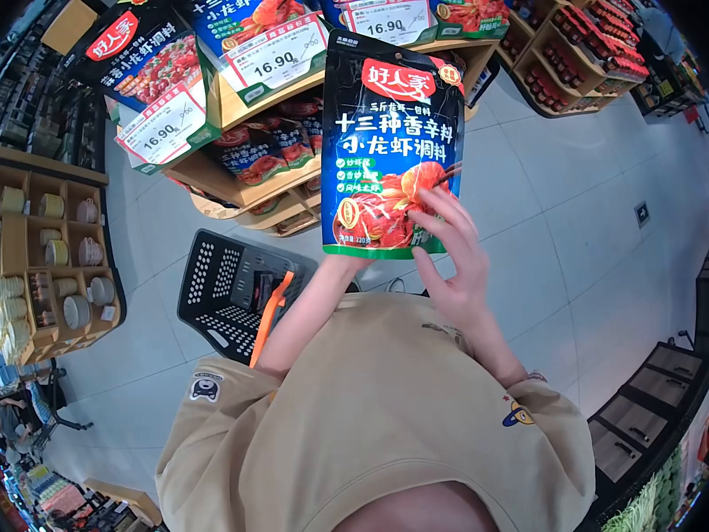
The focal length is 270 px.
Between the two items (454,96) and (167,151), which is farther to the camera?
(167,151)

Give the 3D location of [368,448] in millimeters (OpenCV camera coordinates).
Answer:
(11, 123, 154)

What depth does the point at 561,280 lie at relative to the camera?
1.443m

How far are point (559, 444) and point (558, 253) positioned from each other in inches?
69.19

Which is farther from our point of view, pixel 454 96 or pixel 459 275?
pixel 454 96

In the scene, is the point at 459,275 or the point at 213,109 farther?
the point at 213,109

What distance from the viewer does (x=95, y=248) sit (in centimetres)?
137.7

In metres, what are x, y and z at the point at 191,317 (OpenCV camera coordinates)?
(-0.678, 0.211, 0.977)

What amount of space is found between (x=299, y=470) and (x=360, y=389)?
3.55 inches

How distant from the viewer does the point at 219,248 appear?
1107mm

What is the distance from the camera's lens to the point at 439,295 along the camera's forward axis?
248 millimetres

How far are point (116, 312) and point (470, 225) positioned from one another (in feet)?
7.597

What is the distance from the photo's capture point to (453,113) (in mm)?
284

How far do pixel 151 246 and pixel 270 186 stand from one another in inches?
55.20

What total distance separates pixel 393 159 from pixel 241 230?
4.658 feet

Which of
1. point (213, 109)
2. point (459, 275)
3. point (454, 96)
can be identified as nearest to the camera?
point (459, 275)

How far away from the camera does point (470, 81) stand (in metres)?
0.542

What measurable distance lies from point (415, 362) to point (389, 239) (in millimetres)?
133

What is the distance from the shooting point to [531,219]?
4.935ft

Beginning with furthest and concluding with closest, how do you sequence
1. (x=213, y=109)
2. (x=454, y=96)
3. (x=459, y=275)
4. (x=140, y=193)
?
1. (x=140, y=193)
2. (x=213, y=109)
3. (x=454, y=96)
4. (x=459, y=275)

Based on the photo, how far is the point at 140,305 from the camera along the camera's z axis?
4.974 feet

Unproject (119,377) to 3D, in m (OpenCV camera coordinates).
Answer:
(-2.088, 0.972, 1.590)

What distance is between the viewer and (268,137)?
0.556 meters
